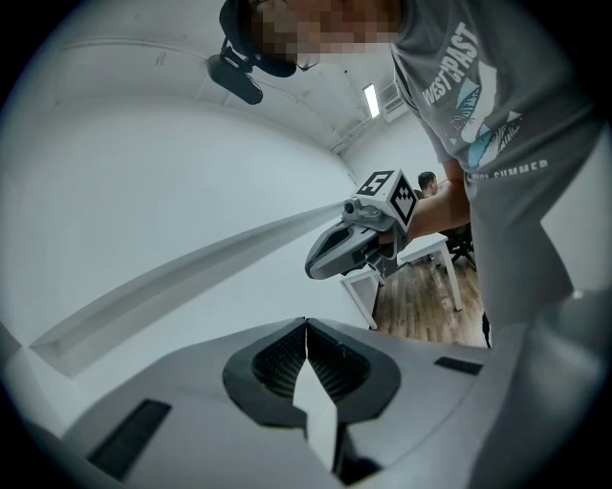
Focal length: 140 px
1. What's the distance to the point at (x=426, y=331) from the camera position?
approximately 920 mm
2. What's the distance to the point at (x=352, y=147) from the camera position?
approximately 3754 mm
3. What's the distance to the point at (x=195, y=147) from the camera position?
approximately 678 mm
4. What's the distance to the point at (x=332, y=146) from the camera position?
approximately 3439 mm
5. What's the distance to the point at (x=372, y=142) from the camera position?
approximately 3379 mm
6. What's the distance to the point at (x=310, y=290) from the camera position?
approximately 1026 mm
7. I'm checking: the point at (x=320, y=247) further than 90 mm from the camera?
yes
